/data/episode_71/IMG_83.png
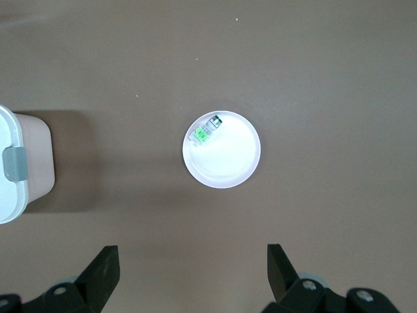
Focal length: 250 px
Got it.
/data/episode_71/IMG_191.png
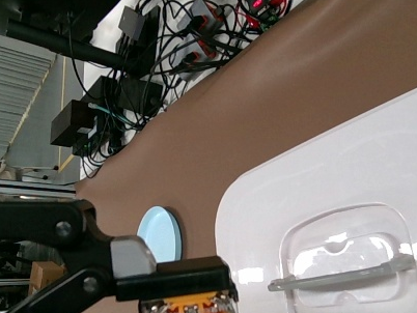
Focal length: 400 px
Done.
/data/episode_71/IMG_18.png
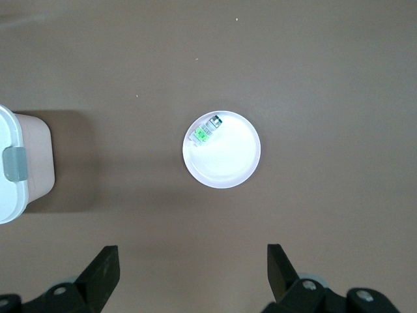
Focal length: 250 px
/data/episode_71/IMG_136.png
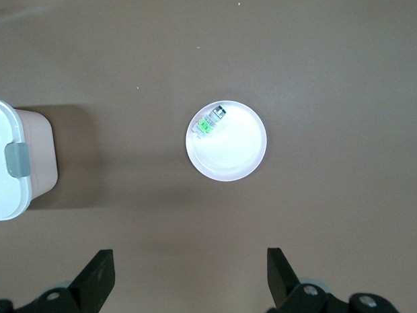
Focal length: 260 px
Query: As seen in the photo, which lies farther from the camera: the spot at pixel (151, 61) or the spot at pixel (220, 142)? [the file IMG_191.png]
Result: The spot at pixel (151, 61) is deeper.
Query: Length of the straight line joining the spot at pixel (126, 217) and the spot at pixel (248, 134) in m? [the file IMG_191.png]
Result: Approximately 0.499 metres.
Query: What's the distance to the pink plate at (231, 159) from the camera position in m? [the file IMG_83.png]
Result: Close to 0.614 metres.
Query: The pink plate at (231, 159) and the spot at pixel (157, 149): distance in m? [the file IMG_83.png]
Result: About 0.183 metres, straight-line.
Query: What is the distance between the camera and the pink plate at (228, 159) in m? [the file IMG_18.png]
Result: That's 0.614 metres.
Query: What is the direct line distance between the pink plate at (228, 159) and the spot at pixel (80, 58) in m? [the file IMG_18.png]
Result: Just about 0.430 metres.
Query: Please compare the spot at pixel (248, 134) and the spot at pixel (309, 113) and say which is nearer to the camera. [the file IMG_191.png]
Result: the spot at pixel (309, 113)
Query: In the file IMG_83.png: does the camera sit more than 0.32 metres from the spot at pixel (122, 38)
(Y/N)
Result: Y
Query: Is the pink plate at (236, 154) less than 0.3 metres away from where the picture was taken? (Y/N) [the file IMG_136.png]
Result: N
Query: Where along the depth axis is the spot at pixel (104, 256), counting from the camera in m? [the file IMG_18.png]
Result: About 0.132 metres from the camera.
